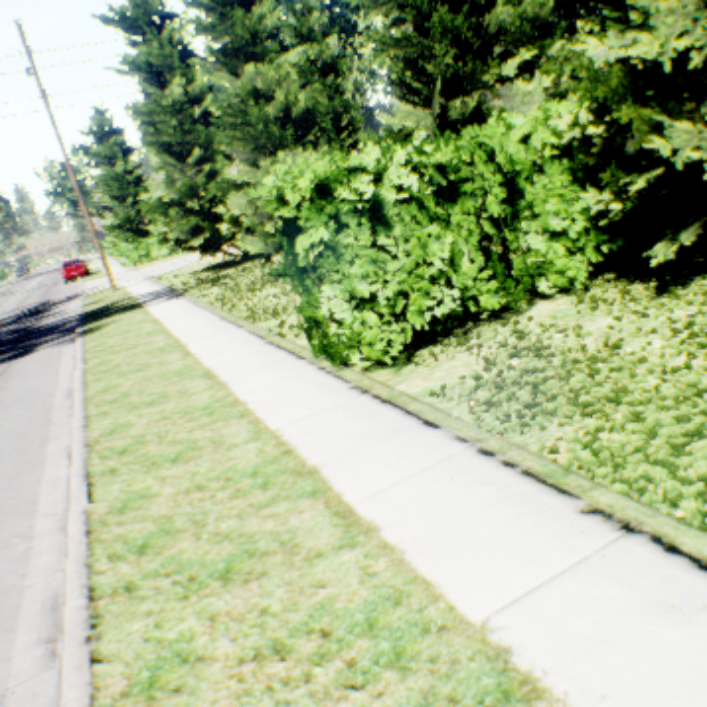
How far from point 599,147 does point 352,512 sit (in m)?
5.97

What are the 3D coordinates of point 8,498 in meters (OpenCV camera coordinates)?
(-3.91, 1.63, 7.63)

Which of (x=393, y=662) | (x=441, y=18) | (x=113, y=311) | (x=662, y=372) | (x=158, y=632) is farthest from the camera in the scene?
(x=113, y=311)

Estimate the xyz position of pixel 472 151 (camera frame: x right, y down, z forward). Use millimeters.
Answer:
(1622, -2736, 8257)

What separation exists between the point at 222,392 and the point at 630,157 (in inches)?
254

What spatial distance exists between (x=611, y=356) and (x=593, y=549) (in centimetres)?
342

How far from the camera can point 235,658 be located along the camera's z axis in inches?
147

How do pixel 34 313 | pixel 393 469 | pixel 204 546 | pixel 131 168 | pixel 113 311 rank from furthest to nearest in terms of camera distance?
pixel 131 168
pixel 34 313
pixel 113 311
pixel 393 469
pixel 204 546

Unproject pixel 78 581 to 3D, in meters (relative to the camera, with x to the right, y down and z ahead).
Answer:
(-2.08, 1.72, 5.09)

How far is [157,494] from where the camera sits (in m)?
6.25

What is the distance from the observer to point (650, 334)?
6.93 m

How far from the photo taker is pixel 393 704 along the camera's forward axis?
3091 millimetres

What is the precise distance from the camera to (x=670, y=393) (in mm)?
5371

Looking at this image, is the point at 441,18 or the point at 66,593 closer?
the point at 66,593

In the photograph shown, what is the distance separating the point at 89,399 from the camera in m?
10.7

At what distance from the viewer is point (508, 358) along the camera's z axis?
7.35 metres

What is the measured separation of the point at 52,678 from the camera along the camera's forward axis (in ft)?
14.0

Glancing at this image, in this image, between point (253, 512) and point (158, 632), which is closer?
point (158, 632)

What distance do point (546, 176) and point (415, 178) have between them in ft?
7.20

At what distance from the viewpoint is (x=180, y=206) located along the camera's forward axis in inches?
1063

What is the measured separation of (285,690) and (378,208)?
582cm

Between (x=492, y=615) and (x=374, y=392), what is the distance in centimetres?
404

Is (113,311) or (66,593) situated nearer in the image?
(66,593)
